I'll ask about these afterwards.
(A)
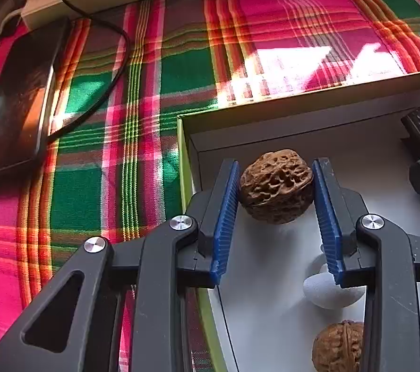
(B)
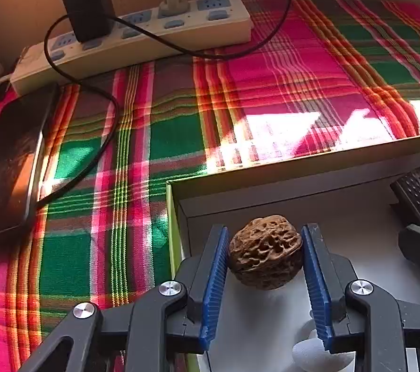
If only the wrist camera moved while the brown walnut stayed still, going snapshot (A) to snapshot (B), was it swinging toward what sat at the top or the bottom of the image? the top
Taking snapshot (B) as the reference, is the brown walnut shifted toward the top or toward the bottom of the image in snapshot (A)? toward the top
